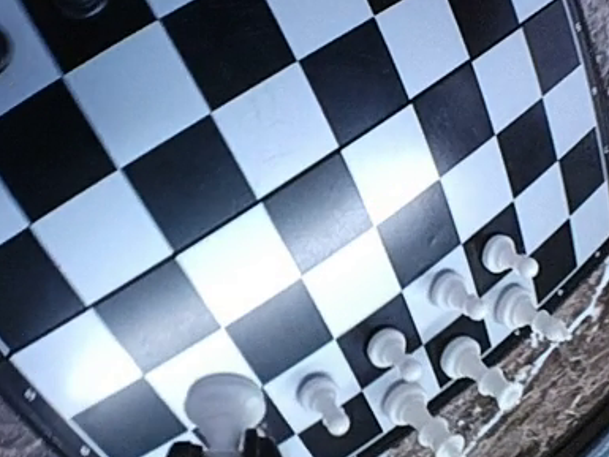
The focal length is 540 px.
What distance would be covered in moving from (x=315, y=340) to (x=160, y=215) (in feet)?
0.249

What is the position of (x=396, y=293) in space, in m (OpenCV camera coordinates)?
(0.035, 0.025, 0.206)

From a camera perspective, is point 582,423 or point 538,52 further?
point 582,423

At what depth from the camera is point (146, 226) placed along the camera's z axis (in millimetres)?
158

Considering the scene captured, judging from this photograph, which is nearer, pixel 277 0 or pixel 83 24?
pixel 83 24

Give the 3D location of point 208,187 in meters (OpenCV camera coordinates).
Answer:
(-0.029, -0.012, 0.162)

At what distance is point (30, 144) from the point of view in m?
0.136

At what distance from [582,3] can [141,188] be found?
225 millimetres

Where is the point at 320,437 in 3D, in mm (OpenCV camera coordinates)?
(9, 86, 216)

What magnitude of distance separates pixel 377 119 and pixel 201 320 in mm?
88

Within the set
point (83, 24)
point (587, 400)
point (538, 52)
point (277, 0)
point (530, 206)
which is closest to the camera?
point (83, 24)

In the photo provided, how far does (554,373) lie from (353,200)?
0.210 meters

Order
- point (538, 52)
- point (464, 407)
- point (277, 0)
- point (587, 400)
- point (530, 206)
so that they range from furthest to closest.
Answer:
1. point (587, 400)
2. point (464, 407)
3. point (530, 206)
4. point (538, 52)
5. point (277, 0)

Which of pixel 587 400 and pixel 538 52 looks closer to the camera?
pixel 538 52

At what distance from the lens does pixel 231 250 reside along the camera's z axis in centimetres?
17.2

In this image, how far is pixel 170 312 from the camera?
0.170m

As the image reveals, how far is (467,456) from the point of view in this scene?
295 mm

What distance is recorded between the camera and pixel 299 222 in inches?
7.03

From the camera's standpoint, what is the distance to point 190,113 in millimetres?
153

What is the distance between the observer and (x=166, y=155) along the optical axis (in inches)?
6.04

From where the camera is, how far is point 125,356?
16.9 centimetres

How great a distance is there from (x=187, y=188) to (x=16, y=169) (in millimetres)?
51

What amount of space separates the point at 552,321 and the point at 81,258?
7.29 inches
